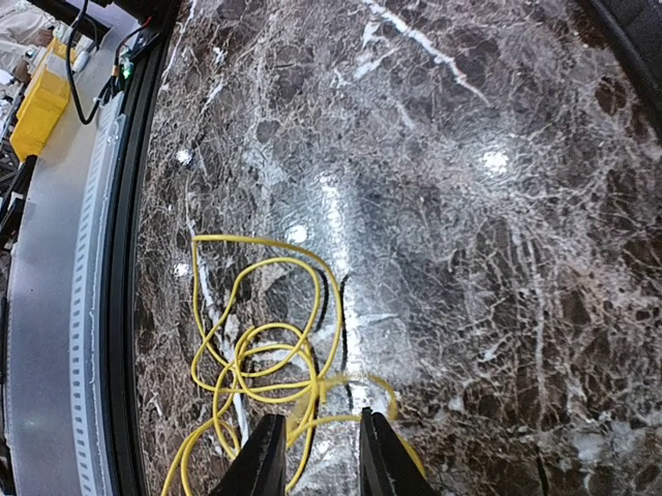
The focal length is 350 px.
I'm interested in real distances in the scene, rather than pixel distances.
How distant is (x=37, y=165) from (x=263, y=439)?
768 mm

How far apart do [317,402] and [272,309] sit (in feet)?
0.155

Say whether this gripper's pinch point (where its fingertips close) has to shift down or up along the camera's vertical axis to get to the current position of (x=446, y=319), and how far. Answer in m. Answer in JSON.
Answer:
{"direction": "up", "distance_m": 0.026}

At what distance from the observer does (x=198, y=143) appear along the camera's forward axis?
0.747 ft

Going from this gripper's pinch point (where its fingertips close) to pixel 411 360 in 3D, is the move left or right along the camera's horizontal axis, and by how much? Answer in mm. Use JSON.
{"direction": "right", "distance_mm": 33}

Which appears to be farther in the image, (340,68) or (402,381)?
(340,68)

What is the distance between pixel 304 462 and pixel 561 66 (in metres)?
0.204

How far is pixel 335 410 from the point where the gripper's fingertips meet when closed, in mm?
42

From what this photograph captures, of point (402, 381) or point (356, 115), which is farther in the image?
point (356, 115)

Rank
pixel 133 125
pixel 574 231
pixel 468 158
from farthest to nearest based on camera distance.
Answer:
pixel 133 125, pixel 468 158, pixel 574 231

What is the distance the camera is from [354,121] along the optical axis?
163 millimetres

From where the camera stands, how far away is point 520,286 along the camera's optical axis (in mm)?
109

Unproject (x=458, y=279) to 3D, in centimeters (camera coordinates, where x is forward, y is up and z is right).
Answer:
(12.2, -1.1, 5.0)

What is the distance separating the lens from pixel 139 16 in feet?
1.166

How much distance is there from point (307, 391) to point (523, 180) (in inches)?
4.75

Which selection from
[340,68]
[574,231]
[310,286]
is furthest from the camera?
[340,68]

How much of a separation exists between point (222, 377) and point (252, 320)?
3.5 cm

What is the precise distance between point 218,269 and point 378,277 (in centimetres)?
9.1

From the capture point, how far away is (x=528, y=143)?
118mm

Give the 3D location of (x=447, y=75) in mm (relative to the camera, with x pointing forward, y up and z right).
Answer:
(143, 79, 58)

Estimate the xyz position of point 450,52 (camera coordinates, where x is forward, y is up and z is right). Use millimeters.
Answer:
(145, 94, 62)

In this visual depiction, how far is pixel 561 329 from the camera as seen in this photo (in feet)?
0.323

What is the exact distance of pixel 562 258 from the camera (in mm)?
103

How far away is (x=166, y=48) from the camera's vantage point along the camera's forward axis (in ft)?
1.061

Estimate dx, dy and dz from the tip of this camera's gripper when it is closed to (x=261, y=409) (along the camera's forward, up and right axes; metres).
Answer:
(0.057, -0.022, -0.028)

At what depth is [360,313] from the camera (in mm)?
138

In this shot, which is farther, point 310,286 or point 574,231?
point 310,286
